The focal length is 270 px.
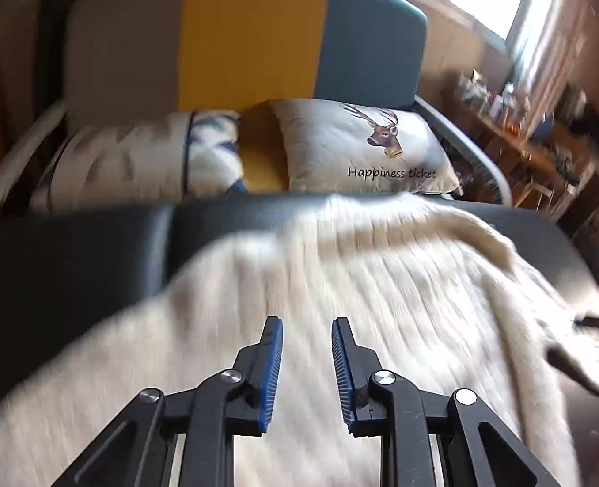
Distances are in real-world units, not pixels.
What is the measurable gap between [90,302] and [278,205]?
215mm

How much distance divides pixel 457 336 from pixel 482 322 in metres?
0.045

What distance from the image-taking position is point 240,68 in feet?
2.019

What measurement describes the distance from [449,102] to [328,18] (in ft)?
2.748

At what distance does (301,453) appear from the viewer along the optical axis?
0.134 m

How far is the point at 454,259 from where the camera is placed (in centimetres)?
26.9

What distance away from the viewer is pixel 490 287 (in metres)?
0.249

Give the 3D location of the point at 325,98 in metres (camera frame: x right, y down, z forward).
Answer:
(0.075, -0.434, 0.729)

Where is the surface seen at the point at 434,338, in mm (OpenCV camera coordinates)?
(116, 82, 204)

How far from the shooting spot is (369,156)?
61.0 centimetres

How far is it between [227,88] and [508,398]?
0.844 m

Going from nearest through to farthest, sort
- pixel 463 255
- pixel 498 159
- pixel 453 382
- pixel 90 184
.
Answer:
pixel 453 382 < pixel 463 255 < pixel 90 184 < pixel 498 159

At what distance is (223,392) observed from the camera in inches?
2.68

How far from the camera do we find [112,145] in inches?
18.02

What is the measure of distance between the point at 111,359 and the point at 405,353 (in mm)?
227

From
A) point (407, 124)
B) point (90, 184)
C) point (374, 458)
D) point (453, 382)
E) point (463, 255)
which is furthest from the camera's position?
point (407, 124)

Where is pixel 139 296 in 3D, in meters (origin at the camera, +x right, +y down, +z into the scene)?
(-0.136, 0.044, 0.199)

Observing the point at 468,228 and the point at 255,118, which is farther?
the point at 255,118

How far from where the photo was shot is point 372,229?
257mm

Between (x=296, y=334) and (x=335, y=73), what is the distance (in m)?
0.758

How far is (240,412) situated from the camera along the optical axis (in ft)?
0.213

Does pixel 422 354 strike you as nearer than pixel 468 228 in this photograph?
Yes

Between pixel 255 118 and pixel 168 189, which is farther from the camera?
pixel 255 118
